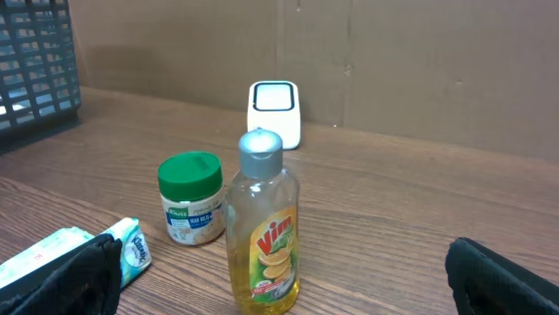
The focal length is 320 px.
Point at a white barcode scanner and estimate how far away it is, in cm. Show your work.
Pixel: (273, 100)
Opposite edges: (248, 115), (299, 115)
Apparent span = 299 - 248 = 51 px
Actual span ≈ 8.8 cm
Depth = focal length × actual span / apparent span = 320 × 8.8 / 51 = 55.2 cm
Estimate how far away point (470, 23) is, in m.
0.499
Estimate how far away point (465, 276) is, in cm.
8.5
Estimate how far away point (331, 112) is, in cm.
65.5
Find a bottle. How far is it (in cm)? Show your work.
Pixel: (262, 196)
Opposite edges: (226, 221), (296, 221)
Apparent span = 296 - 226 = 70 px
Actual span ≈ 5.4 cm
Depth = focal length × actual span / apparent span = 320 × 5.4 / 70 = 24.7 cm
